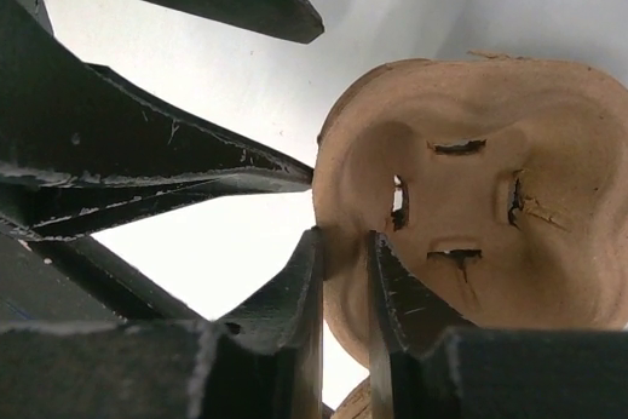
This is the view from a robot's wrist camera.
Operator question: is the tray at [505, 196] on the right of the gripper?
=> yes
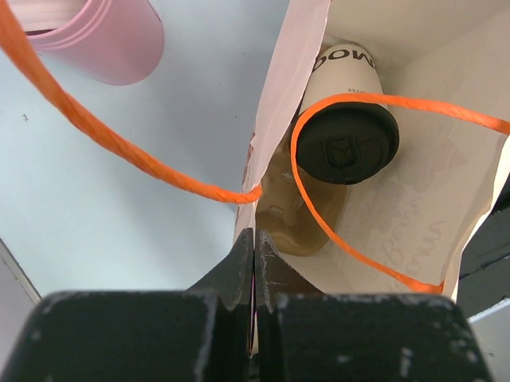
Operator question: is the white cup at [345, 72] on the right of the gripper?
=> yes
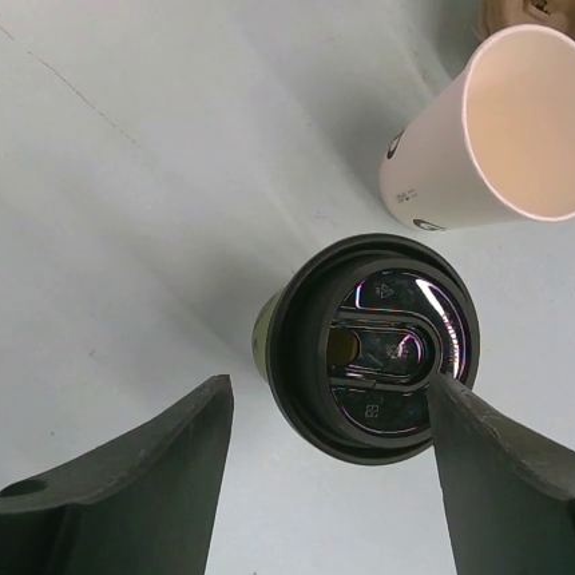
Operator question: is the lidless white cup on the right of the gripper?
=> yes
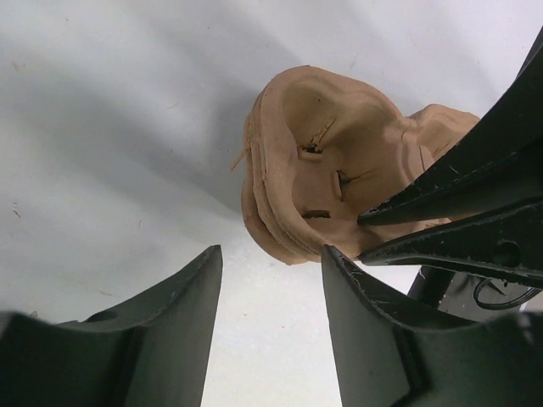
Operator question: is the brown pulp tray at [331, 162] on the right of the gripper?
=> yes
